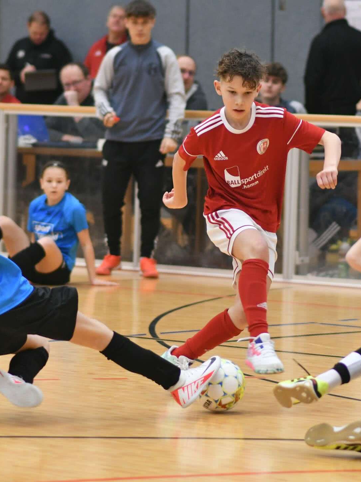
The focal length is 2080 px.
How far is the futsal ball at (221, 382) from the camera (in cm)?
783.6
